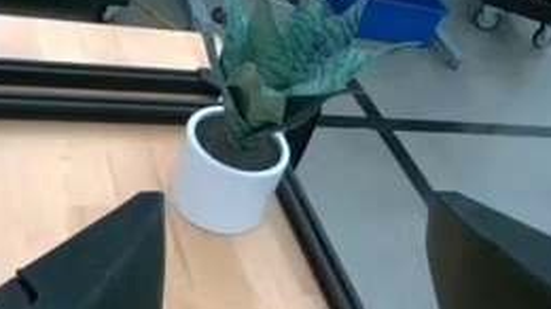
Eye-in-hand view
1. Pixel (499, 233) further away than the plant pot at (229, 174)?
no
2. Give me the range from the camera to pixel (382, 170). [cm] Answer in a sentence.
The estimated depth of pixel (382, 170) from the camera is 225.3 cm.
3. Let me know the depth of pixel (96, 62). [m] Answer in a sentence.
The depth of pixel (96, 62) is 0.725 m.
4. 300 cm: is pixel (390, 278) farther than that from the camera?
no
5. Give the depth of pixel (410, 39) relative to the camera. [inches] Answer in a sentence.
The depth of pixel (410, 39) is 117.5 in.
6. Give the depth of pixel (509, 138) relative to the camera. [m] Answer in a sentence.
The camera is separated from pixel (509, 138) by 2.665 m.
